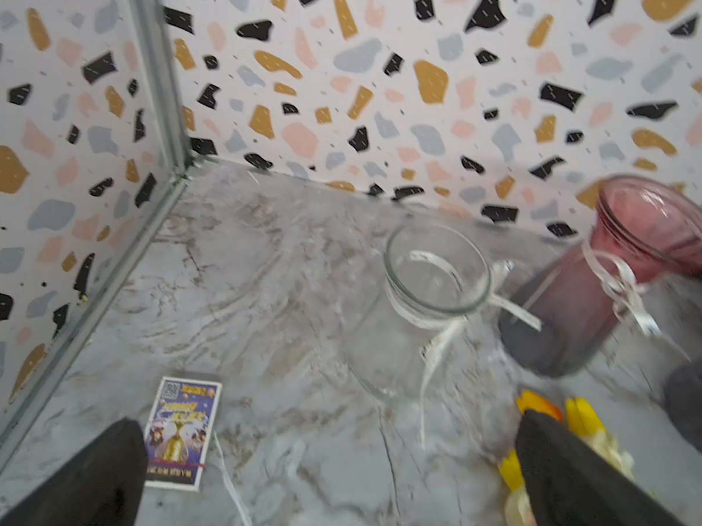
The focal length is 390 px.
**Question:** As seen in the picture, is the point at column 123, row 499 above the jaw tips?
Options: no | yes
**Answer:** no

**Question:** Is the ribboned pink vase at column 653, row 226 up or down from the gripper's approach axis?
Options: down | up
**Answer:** down

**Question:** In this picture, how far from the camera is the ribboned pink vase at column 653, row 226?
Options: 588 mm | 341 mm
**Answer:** 341 mm

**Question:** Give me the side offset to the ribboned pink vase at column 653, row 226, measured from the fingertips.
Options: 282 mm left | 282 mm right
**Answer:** 282 mm right

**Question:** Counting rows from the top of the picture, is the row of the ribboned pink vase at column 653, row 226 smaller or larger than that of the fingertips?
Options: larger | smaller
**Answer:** smaller

